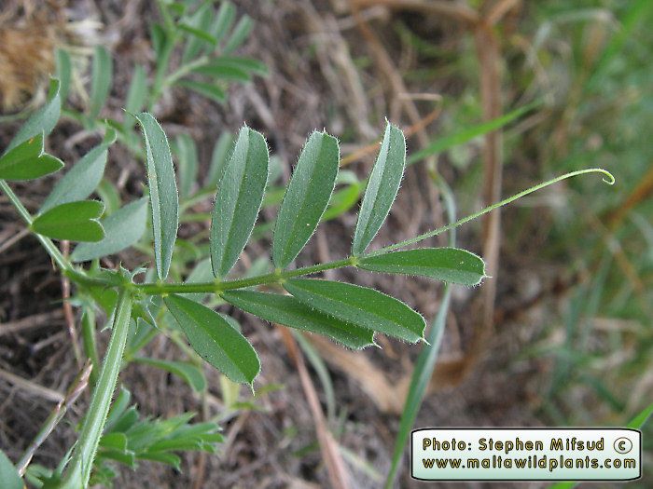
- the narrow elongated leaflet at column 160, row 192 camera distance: 12.2 centimetres.
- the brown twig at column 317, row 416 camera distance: 19.7 centimetres.
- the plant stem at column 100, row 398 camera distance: 11.6 centimetres.
